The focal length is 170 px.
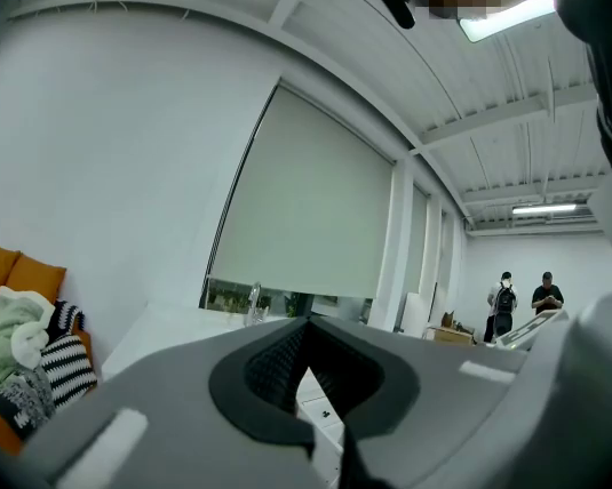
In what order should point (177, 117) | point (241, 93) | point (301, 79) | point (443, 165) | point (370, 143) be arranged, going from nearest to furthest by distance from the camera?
point (177, 117)
point (241, 93)
point (301, 79)
point (370, 143)
point (443, 165)

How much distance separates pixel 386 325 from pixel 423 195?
2.07 m

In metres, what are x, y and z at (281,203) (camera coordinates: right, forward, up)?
(-0.165, 1.149, 0.278)

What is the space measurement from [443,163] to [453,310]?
2.87m

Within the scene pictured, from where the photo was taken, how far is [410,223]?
5.865ft

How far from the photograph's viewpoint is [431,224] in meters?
2.35

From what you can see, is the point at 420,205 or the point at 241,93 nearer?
the point at 241,93

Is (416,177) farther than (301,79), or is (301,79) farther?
(416,177)

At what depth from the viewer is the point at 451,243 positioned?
8.696 ft

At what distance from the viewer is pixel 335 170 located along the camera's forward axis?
4.573 feet

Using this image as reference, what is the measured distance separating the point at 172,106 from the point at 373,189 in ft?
5.85

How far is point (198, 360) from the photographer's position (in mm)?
57

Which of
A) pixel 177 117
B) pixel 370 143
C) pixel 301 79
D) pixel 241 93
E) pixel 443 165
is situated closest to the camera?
pixel 177 117

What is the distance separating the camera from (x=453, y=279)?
2686 mm

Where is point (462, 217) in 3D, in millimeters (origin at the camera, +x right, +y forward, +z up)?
(3374, 2918, 528)

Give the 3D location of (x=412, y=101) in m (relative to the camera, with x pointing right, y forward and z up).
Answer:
(1.080, 1.236, 1.435)

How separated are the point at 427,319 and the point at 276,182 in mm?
2669

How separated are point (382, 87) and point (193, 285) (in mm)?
2161

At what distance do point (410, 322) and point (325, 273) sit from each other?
1.93m

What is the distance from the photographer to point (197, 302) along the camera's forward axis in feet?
2.48

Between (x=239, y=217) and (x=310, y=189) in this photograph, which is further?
(x=310, y=189)

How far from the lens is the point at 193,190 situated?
73.5 centimetres

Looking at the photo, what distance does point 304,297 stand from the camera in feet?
4.42
